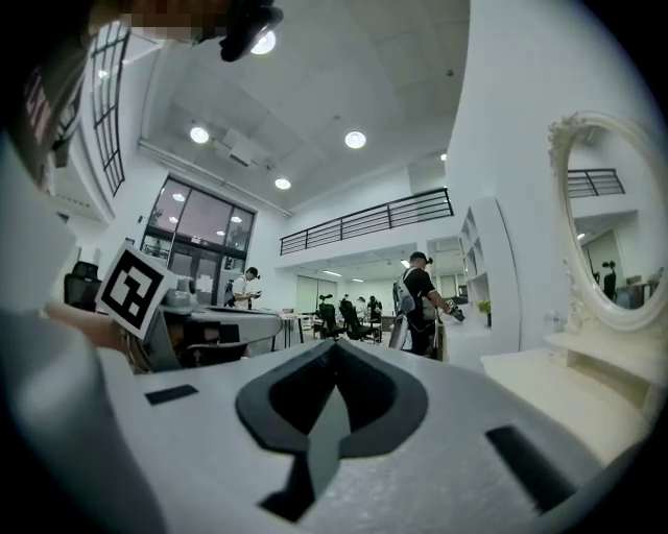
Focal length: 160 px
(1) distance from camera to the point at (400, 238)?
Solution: Roughly 364.0 centimetres from the viewpoint.
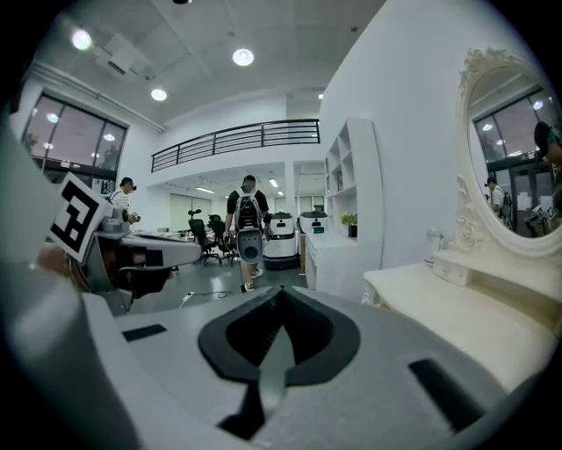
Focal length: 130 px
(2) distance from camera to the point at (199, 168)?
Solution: Roughly 338.4 centimetres from the viewpoint.
